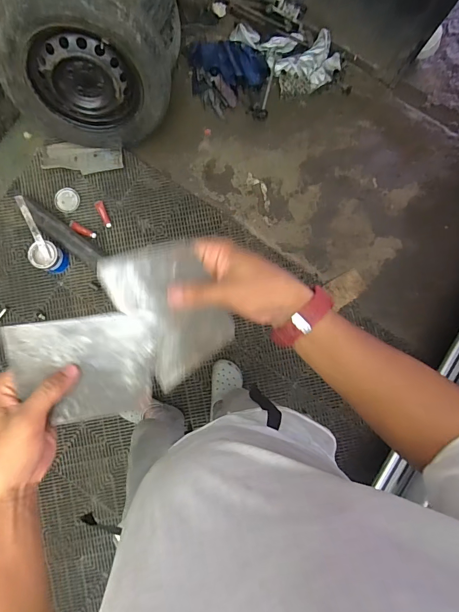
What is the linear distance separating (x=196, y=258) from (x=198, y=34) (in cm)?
160.2

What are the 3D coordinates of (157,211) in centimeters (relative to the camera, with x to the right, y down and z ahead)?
(-29.9, -38.7, 148.8)

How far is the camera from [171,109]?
1519 millimetres

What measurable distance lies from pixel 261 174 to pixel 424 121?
2.524ft

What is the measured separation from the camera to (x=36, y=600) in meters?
0.320

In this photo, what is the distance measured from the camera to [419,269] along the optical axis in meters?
1.595

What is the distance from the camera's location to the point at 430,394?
34.0 cm

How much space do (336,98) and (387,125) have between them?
254 millimetres

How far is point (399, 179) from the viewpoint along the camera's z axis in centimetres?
152.6

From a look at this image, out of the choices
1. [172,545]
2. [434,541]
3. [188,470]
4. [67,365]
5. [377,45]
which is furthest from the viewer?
[377,45]

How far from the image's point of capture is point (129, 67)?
3.857ft

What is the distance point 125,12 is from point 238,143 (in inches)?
24.66

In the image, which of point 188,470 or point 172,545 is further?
point 188,470

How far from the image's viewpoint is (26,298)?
1444 mm

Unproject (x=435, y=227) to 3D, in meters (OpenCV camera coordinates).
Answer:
(0.873, -0.333, 1.559)

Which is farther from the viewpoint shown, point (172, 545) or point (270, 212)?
point (270, 212)

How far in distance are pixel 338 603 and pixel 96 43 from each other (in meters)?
1.409

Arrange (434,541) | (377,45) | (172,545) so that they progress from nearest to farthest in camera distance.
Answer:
(434,541)
(172,545)
(377,45)

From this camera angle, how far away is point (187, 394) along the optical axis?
4.799ft

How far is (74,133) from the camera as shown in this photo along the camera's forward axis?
139.9 centimetres

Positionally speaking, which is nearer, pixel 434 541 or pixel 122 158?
pixel 434 541

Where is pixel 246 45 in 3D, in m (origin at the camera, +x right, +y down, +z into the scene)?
(0.069, -1.055, 1.469)

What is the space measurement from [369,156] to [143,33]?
1022 millimetres
